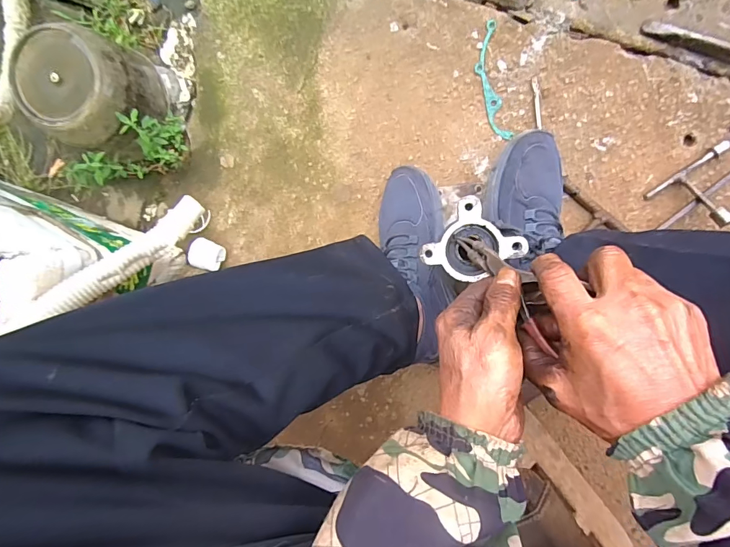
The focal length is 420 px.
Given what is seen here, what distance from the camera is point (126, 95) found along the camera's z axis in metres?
0.59

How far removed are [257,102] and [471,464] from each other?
578mm

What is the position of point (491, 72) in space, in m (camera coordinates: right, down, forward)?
(0.173, -0.274, 0.581)

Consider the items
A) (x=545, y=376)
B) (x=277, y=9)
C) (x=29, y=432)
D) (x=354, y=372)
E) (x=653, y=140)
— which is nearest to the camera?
(x=29, y=432)

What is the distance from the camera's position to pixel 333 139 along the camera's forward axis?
0.62m

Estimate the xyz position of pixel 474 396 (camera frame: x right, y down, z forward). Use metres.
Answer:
(0.070, 0.079, 0.259)

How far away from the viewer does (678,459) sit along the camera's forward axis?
0.21 meters

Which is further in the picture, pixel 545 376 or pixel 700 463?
pixel 545 376

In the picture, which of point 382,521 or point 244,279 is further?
point 244,279

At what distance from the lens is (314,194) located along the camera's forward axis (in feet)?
2.09

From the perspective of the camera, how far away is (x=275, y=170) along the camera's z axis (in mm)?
643

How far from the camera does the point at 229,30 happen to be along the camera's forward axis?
63.4cm

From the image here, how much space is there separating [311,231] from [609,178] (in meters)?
0.43

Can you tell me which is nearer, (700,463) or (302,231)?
(700,463)

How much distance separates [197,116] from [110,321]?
487mm

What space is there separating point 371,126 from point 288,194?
0.16 m

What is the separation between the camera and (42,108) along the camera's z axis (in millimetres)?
578

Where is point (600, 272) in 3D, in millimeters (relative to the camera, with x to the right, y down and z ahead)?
(151, 0, 264)

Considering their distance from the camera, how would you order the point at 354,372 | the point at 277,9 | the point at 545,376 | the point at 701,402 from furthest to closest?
the point at 277,9
the point at 354,372
the point at 545,376
the point at 701,402

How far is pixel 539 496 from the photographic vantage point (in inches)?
14.82

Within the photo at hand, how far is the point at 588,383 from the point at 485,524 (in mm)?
102

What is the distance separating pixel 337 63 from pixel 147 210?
380 mm

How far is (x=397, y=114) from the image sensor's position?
60.7 centimetres
